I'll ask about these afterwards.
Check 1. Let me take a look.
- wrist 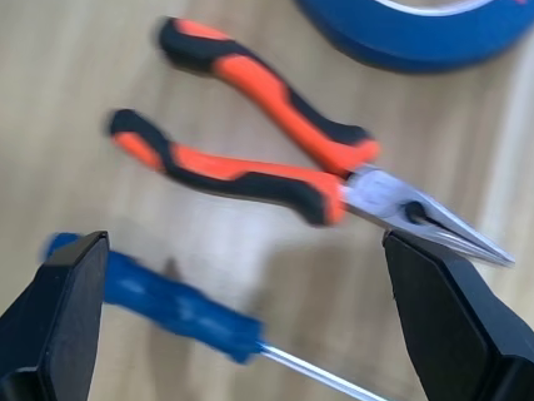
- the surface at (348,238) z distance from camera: 19.9 centimeters.
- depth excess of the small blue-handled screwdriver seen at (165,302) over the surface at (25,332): 10.6 centimeters.
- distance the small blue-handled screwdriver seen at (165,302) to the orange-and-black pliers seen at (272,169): 6.7 centimeters.
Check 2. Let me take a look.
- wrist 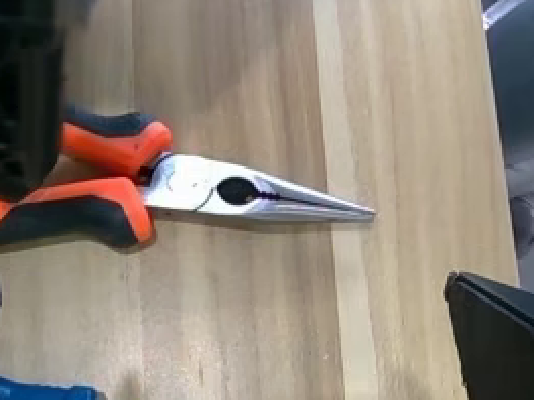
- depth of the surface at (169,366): 23.2 centimeters.
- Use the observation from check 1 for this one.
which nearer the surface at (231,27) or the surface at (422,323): The surface at (422,323).
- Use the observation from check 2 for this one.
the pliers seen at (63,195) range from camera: 23.6 centimeters.
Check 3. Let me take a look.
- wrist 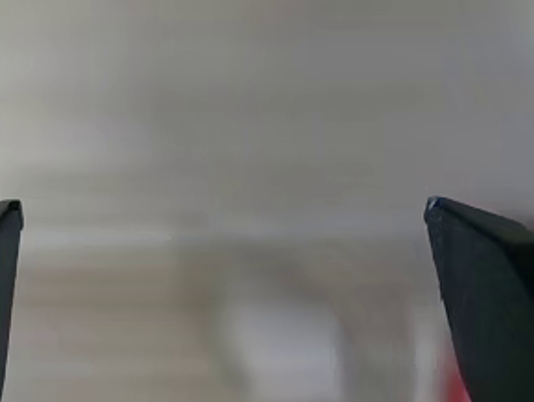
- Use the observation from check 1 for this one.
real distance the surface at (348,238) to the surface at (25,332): 14.0 centimeters.
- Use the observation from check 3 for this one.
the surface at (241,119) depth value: 17.1 centimeters.
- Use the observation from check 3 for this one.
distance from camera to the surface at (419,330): 17.0 centimeters.
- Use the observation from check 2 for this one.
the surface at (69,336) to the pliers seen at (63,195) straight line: 4.2 centimeters.
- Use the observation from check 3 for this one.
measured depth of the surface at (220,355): 16.8 centimeters.
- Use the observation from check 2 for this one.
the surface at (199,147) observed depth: 25.3 centimeters.
